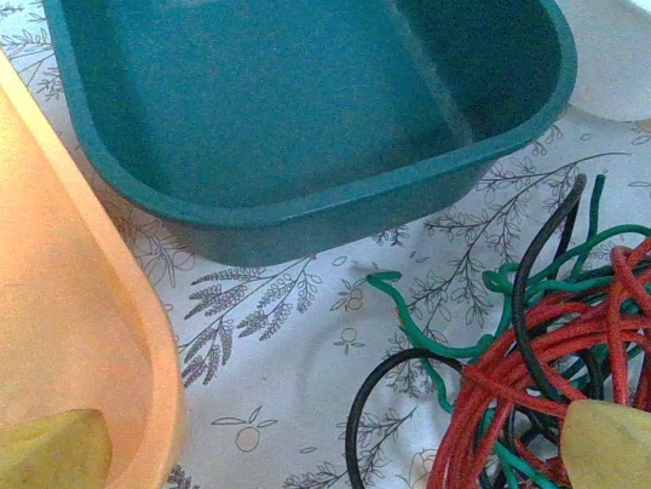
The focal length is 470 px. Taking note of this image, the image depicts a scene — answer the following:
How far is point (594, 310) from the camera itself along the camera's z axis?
12.8 cm

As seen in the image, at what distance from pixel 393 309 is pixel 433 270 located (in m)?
0.024

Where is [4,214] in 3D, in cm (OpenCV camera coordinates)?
(-12.9, -1.2, 18.8)

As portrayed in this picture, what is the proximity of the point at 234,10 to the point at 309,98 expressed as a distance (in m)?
0.067

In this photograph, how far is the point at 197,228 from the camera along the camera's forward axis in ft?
0.446

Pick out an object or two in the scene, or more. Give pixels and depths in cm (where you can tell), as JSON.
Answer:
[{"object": "green strand", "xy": [389, 287]}, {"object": "orange tray", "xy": [44, 329], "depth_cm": 17.1}]

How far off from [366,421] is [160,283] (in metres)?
0.094

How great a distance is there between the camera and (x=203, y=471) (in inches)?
6.19

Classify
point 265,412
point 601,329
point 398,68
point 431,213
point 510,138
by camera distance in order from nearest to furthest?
point 601,329 → point 510,138 → point 265,412 → point 431,213 → point 398,68

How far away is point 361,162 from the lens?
0.689 feet

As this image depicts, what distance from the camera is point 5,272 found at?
179 millimetres

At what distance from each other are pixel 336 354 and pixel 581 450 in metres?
0.100

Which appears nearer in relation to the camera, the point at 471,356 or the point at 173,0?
the point at 471,356

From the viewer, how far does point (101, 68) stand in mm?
183

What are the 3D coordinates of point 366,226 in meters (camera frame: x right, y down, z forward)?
(0.015, -0.007, 0.181)

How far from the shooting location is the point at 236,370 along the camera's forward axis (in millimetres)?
172

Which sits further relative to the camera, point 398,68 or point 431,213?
point 398,68

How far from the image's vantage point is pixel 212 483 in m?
0.156
